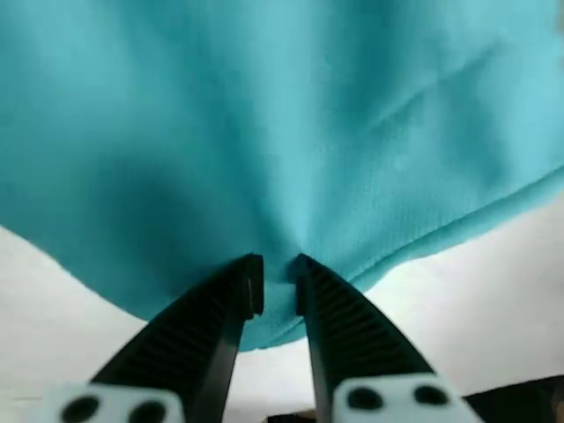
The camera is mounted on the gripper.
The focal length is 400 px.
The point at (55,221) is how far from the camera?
130 mm

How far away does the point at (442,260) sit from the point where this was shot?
158 mm

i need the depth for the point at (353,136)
121 mm

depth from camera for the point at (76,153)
116 mm

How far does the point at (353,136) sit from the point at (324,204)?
25 mm

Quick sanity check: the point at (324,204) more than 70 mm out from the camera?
Yep

